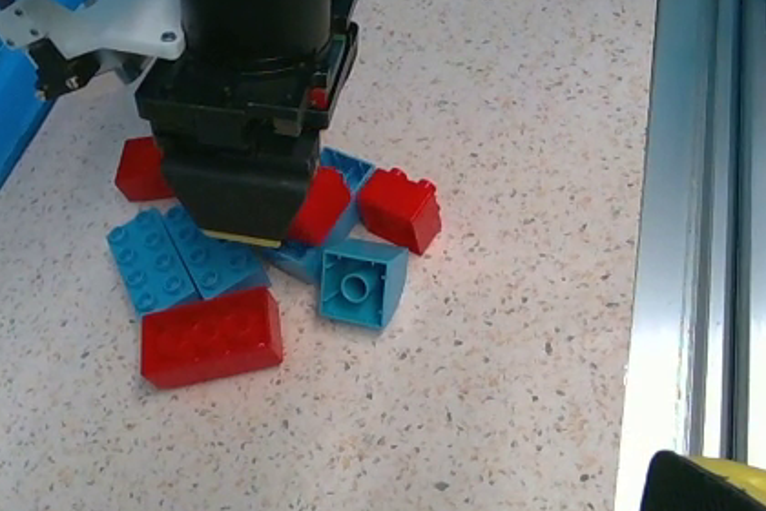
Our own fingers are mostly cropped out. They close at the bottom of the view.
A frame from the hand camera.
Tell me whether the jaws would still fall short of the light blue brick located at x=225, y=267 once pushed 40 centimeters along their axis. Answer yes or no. no
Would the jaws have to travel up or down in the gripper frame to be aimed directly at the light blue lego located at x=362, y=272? down
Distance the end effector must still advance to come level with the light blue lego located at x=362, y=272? 20.8 centimeters
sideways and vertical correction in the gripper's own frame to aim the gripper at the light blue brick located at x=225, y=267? 3.8 centimeters left; 10.2 centimeters down
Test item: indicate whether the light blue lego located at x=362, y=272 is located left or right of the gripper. right
